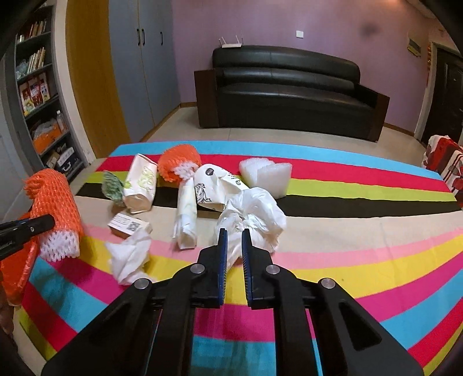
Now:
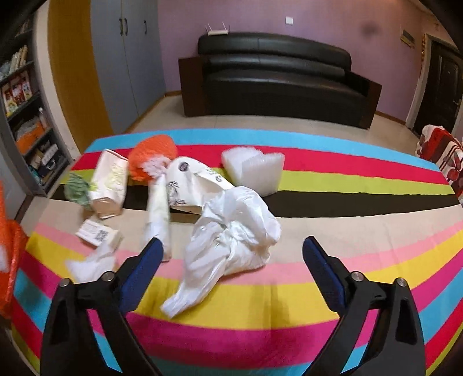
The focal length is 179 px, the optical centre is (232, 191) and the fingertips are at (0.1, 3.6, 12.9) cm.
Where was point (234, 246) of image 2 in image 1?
[250, 233]
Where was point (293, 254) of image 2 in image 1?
[297, 246]
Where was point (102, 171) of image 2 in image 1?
[134, 173]
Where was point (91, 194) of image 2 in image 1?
[125, 191]
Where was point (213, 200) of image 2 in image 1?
[235, 197]
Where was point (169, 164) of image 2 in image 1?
[196, 169]
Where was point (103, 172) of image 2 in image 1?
[135, 173]
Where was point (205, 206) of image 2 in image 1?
[228, 202]
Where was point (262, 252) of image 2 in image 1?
[272, 239]
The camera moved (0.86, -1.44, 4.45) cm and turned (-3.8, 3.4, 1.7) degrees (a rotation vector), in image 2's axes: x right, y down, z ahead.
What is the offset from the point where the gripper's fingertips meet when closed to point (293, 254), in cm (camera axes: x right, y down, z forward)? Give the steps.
In image 1: (297, 246)
Lens distortion: too large to triangulate
Depth by eye ~ 17.6 cm
Right of the camera ~ 6.5 cm
Down from the camera ~ 6.9 cm
Offset = (right, down, depth) - fingertips = (6.5, 6.9, 17.6) - (0.1, 3.6, 12.9) = (6.4, 3.3, 4.7) cm
If I closed now, would that point be between the fingertips? no
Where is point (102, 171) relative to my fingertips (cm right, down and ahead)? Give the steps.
In image 1: (134, 173)
Lens distortion: too large to triangulate
Depth by eye ~ 20.0 cm
Right of the camera ~ -18.3 cm
Down from the camera ~ -2.7 cm
Offset = (right, down, depth) - fingertips = (-18.3, -2.7, 20.0) - (0.1, 3.6, 12.9) = (-18.4, -6.3, 7.1) cm
If I closed now, would that point be between the fingertips? no
